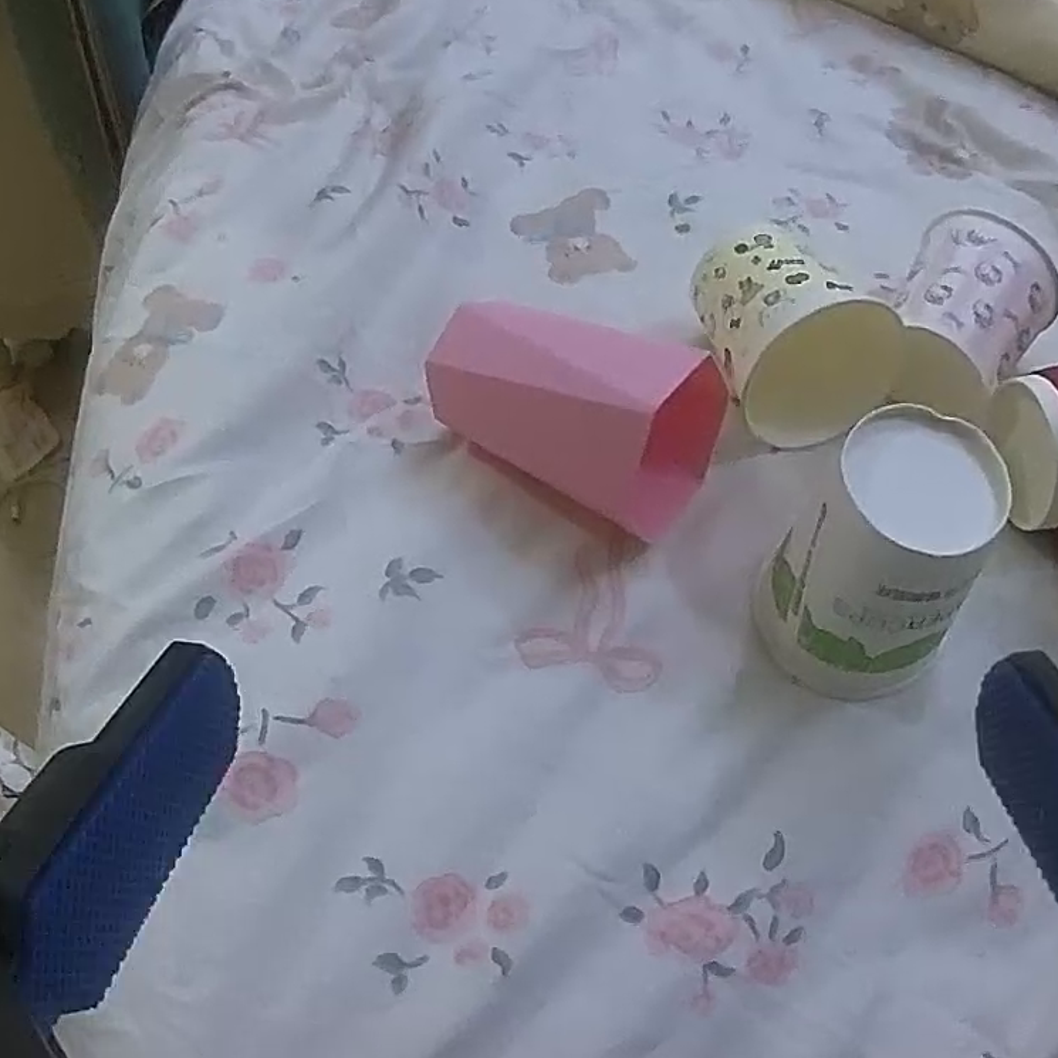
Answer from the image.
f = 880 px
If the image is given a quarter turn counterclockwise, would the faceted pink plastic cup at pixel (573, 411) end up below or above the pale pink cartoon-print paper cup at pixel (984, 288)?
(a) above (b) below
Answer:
(b) below
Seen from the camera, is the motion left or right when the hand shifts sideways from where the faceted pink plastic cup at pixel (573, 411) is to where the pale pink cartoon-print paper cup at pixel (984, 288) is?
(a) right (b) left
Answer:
(a) right
